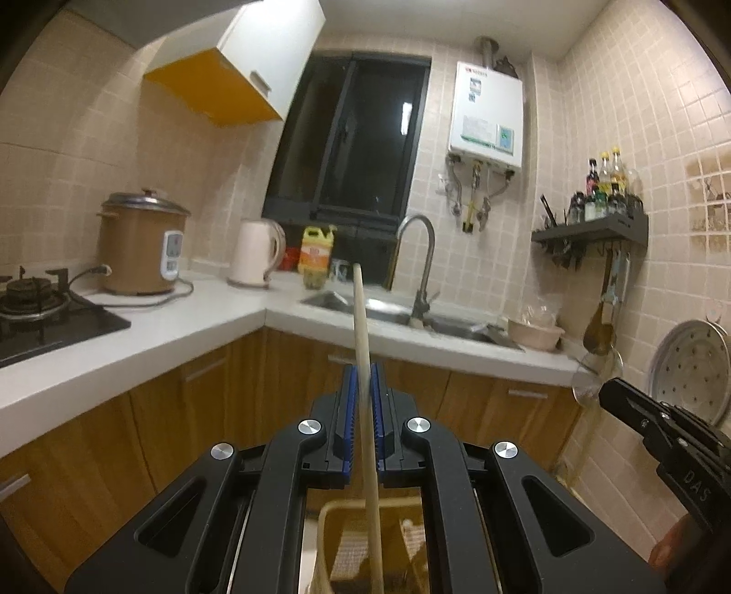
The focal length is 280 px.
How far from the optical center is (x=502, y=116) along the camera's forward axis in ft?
3.158

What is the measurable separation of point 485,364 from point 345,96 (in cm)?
144.0

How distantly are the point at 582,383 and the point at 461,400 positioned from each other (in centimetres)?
38.0

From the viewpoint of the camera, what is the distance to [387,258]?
1302mm

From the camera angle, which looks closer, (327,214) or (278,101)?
(278,101)

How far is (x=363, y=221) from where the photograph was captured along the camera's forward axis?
4.254 ft

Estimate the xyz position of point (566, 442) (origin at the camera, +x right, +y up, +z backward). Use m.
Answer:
(0.682, -0.474, -0.682)

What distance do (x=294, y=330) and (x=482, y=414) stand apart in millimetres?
567

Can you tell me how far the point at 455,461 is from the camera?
2.41 inches

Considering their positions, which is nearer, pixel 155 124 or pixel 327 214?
pixel 155 124

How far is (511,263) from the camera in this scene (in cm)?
118.6

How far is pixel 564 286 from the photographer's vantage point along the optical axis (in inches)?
36.63

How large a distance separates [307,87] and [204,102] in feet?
2.446

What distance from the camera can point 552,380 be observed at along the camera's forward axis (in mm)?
654

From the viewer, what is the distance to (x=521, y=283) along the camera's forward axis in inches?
42.15

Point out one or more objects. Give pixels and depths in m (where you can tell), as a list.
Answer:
- beige basket (326, 511): 0.123 m
- long pale wooden chopstick (361, 319)

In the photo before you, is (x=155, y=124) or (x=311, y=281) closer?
(x=155, y=124)

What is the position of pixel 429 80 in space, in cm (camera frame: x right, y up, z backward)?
(33.4, 116.5, -110.8)
